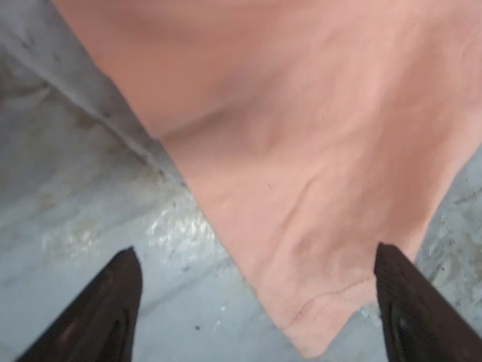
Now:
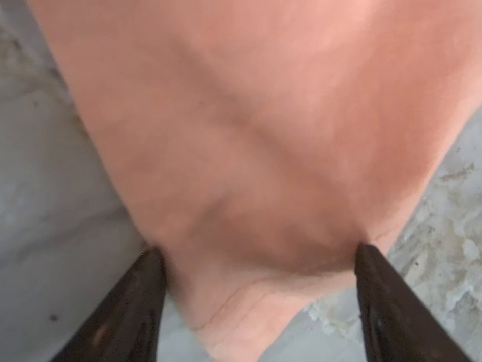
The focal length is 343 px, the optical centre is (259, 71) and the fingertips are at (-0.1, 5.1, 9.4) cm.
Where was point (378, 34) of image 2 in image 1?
[386, 116]
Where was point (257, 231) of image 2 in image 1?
[315, 264]
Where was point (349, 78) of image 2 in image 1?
[366, 154]
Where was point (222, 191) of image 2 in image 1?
[290, 242]
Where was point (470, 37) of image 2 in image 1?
[451, 116]
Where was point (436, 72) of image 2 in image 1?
[428, 145]
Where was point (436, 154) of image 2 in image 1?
[432, 204]
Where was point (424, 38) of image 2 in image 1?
[418, 118]
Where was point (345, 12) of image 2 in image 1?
[360, 105]
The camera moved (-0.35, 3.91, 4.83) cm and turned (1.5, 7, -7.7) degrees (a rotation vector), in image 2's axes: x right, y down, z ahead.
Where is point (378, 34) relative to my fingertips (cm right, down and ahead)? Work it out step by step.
Match in image 1: (386, 116)
Lens distortion: small, but non-square pixels can throw off triangulation
Depth ~ 10.4 cm
Right of the camera = (x - centre x) * depth / focal length = (378 - 259) * 10.4 / 343 = 3.6 cm
Down from the camera = (y - centre y) * depth / focal length = (34 - 71) * 10.4 / 343 = -1.1 cm
Offset = (right, down, depth) - fingertips = (3.6, -1.1, 10.4) - (-0.1, 5.1, 9.4) = (3.7, -6.2, 1.0) cm
Would the fingertips close on that exact spot? no
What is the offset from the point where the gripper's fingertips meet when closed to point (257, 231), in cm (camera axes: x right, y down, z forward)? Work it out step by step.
Match in image 1: (315, 264)
Lens distortion: small, but non-square pixels can throw off triangulation
Depth ~ 10.0 cm
Right of the camera ~ 0.0 cm
Down from the camera ~ 4.3 cm
Offset = (right, down, depth) - fingertips = (0.0, 4.3, 10.0) - (-0.1, 5.1, 9.4) = (0.1, -0.8, 0.6) cm
Would the fingertips close on that exact spot? maybe
